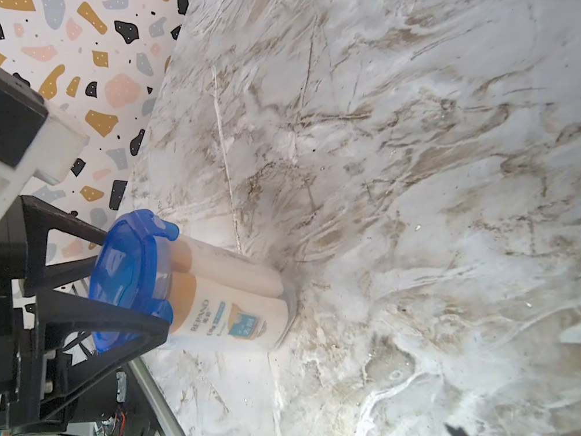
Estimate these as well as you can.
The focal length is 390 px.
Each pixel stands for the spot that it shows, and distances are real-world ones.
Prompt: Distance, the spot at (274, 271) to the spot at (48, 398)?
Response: Approx. 19.7 cm

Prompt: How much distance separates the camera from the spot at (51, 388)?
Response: Approx. 18.2 cm

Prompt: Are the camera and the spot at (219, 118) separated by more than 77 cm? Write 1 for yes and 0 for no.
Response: 0

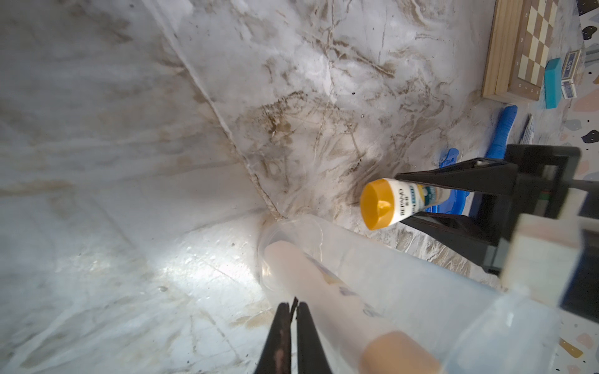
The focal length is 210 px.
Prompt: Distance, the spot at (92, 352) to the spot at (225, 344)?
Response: Approx. 8.0 cm

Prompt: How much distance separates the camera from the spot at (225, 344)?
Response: Approx. 16.4 cm

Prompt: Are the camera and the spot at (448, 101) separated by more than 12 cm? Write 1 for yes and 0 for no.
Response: 1

